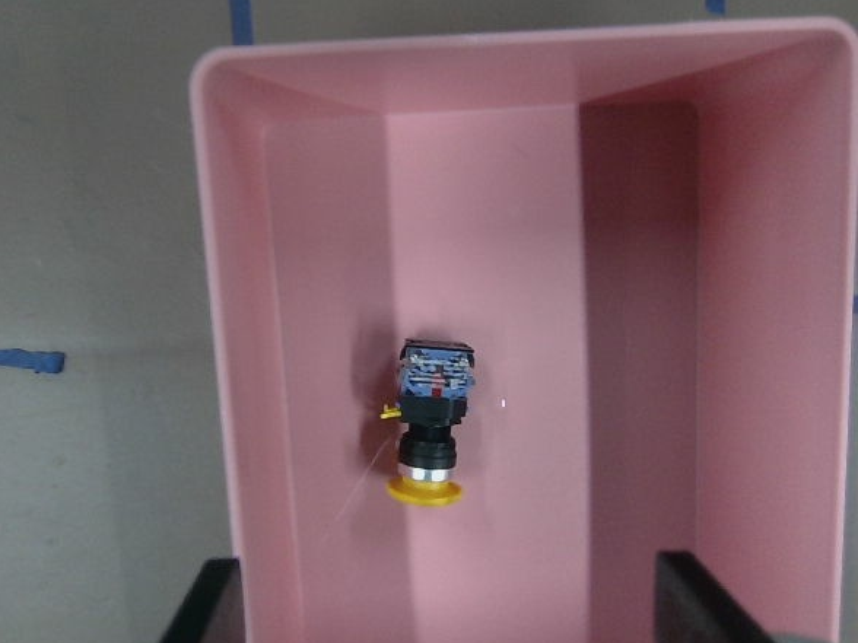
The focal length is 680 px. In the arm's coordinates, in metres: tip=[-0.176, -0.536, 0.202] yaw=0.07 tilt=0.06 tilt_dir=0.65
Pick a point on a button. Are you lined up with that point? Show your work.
Button: pixel (431, 420)
Spot straight below the gripper: (403, 420)
Offset right in the image ≈ 0.013 m
Offset up in the image ≈ -0.001 m
Image right, in the arm's axes = (cos(yaw), sin(yaw)) = (cos(0.07), sin(0.07)) = (0.998, 0.070)
Image up, in the arm's axes = (-sin(yaw), cos(yaw)) = (-0.070, 0.998)
Move = offset right × image right + offset up × image up = 0.013 × (0.998, 0.070) + (-0.001) × (-0.070, 0.998) = (0.013, 0.000) m
Target = tip + move = (-0.176, -0.536) + (0.013, 0.000) = (-0.163, -0.536) m
Distance to move = √(0.013² + 0.000²) = 0.013 m
Lined up (within 0.02 m)? 0.013 < 0.02, so yes
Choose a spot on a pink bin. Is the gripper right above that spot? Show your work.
Pink bin: pixel (247, 414)
Spot straight below the gripper: (403, 420)
Offset right in the image ≈ -0.065 m
Offset up in the image ≈ 0.015 m
Image right, in the arm's axes = (cos(yaw), sin(yaw)) = (cos(0.07), sin(0.07)) = (0.998, 0.070)
Image up, in the arm's axes = (-sin(yaw), cos(yaw)) = (-0.070, 0.998)
Move = offset right × image right + offset up × image up = -0.065 × (0.998, 0.070) + 0.015 × (-0.070, 0.998) = (-0.066, 0.010) m
Target = tip + move = (-0.176, -0.536) + (-0.066, 0.010) = (-0.242, -0.526) m
Distance to move = √((-0.066)² + 0.010²) = 0.067 m
Lined up (within 0.02 m)? 0.067 ≥ 0.02, so no
